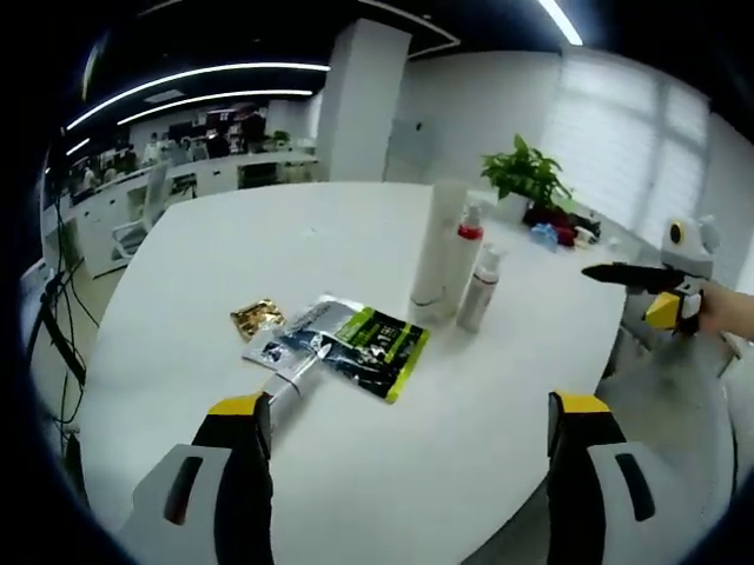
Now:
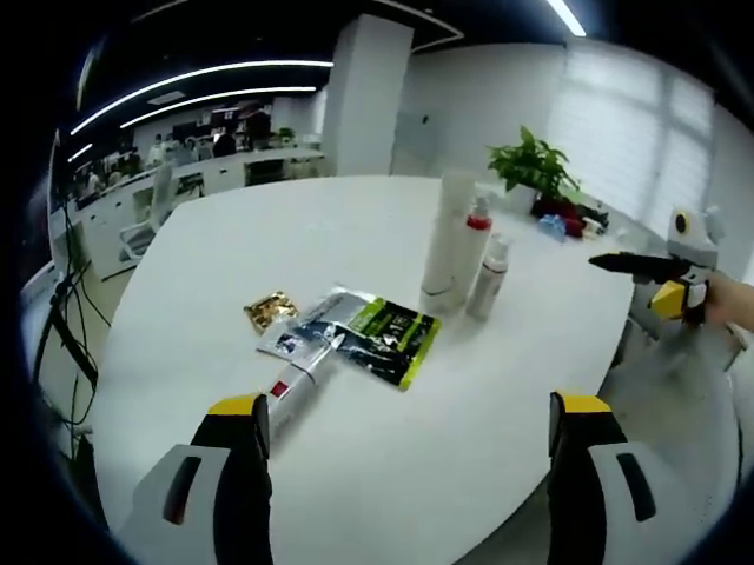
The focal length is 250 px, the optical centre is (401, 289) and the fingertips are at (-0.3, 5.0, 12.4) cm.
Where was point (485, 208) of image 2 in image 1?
[477, 218]
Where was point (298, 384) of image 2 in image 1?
[283, 395]
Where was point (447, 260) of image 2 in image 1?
[437, 270]
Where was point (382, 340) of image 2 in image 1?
[369, 351]
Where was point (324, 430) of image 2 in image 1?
[313, 439]
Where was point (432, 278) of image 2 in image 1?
[422, 288]
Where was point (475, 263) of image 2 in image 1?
[466, 273]
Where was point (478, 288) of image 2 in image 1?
[469, 299]
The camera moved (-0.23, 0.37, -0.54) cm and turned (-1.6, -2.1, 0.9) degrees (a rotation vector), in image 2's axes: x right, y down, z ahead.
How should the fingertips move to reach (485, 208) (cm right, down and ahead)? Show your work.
In image 1: (477, 218)
Lens distortion: small
With the camera's turn undone = (477, 218) rotated by (1.6, 2.1, -0.9) degrees = (487, 208)
Disparity in x = 487 - 485 = 2 px, too small to triangulate
Estimated depth ≈ 29.4 cm
Right of the camera ≈ 10.7 cm
Down from the camera ≈ -10.3 cm
From the fingertips = (right, down, depth) - fingertips = (10.7, -10.3, 29.4) - (-0.3, 5.0, 12.4) = (11.0, -15.3, 17.0) cm
Between the fingers? no
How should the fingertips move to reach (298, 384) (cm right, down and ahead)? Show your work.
In image 1: (283, 395)
Lens distortion: too large to triangulate
Estimated depth ≈ 19.2 cm
Right of the camera ≈ -9.0 cm
Down from the camera ≈ 8.2 cm
From the fingertips = (right, down, depth) - fingertips = (-9.0, 8.2, 19.2) - (-0.3, 5.0, 12.4) = (-8.7, 3.2, 6.8) cm
Between the fingers? no
